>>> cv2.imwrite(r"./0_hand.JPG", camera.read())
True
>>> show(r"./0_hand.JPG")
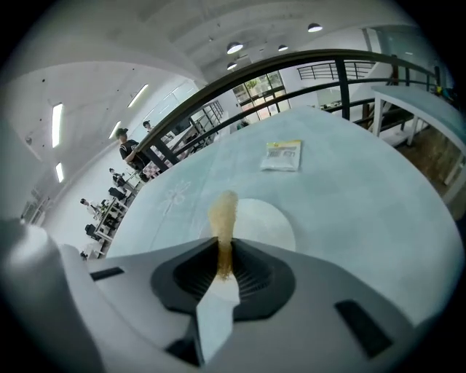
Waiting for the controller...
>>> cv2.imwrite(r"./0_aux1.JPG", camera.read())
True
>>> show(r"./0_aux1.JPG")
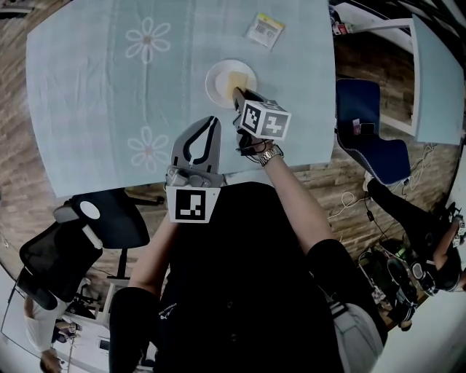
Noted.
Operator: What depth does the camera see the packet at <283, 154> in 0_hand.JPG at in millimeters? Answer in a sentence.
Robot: The camera sees the packet at <283, 154> in 0_hand.JPG at a depth of 230 mm.
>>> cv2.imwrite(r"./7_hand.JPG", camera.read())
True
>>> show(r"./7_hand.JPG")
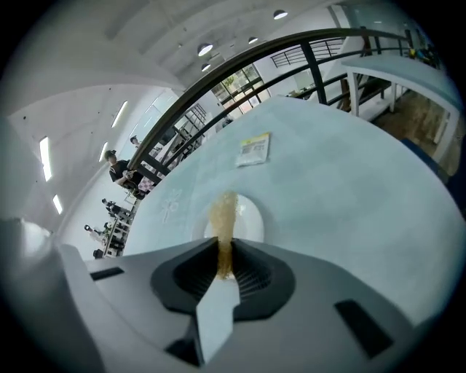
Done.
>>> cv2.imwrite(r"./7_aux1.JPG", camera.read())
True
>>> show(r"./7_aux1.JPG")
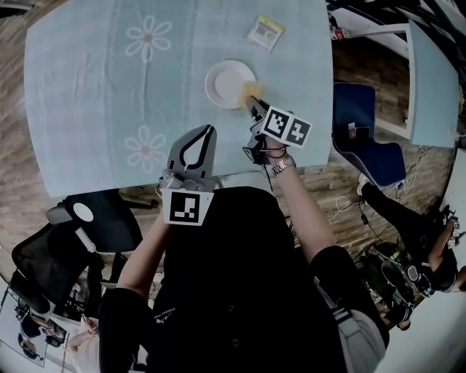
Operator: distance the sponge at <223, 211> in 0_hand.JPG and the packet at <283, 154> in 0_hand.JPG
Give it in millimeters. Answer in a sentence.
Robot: distance from the sponge at <223, 211> in 0_hand.JPG to the packet at <283, 154> in 0_hand.JPG is roughly 205 mm
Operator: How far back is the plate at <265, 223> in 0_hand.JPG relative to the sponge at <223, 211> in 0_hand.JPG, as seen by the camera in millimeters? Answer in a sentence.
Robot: The camera's distance to the plate at <265, 223> in 0_hand.JPG is greater than its distance to the sponge at <223, 211> in 0_hand.JPG by 49 mm.
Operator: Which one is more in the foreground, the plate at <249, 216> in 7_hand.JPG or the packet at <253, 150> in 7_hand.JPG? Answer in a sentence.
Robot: The plate at <249, 216> in 7_hand.JPG and the packet at <253, 150> in 7_hand.JPG differ in depth, and the closer of them is the plate.
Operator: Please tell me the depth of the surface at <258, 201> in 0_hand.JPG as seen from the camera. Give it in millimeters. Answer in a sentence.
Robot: Looking through the camera, the surface at <258, 201> in 0_hand.JPG is about 177 mm away.
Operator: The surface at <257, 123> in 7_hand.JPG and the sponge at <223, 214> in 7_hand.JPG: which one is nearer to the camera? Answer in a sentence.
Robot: Of the surface at <257, 123> in 7_hand.JPG and the sponge at <223, 214> in 7_hand.JPG, the camera is closer to the sponge at <223, 214> in 7_hand.JPG.
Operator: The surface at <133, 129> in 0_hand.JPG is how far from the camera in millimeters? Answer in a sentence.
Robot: The camera is separated from the surface at <133, 129> in 0_hand.JPG by 3687 mm.
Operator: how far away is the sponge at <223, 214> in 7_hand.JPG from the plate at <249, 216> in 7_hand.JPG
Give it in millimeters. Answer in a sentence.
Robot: The vector from the plate at <249, 216> in 7_hand.JPG to the sponge at <223, 214> in 7_hand.JPG has a length of 81 mm.
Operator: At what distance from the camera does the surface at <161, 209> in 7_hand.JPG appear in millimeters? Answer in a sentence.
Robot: The surface at <161, 209> in 7_hand.JPG has a depth from the camera of 420 mm.
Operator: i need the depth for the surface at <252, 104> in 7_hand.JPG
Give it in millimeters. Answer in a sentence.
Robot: The surface at <252, 104> in 7_hand.JPG appears at a camera distance of 4993 mm.
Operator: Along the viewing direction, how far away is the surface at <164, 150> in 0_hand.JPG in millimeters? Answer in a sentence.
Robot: The surface at <164, 150> in 0_hand.JPG has a depth from the camera of 754 mm.
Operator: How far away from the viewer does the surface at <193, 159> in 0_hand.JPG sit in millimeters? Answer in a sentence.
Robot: Seen from the camera, the surface at <193, 159> in 0_hand.JPG lies at a depth of 507 mm.
